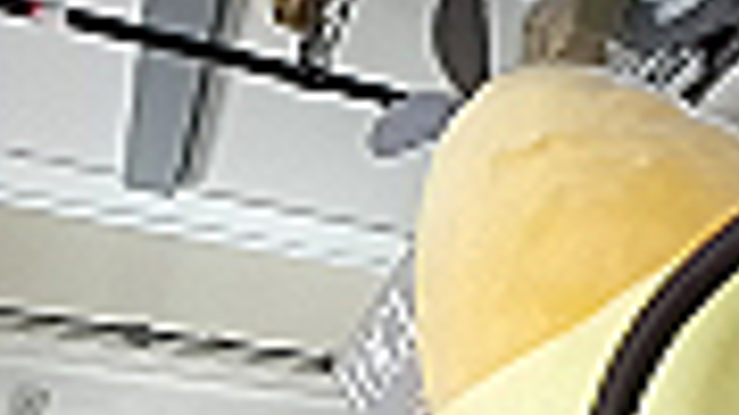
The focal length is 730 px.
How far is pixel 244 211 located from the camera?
1.127 metres

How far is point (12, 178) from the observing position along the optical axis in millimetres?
1094

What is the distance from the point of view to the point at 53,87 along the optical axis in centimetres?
93.5

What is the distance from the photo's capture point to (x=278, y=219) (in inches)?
44.86

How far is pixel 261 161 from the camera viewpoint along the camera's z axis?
1.061 meters
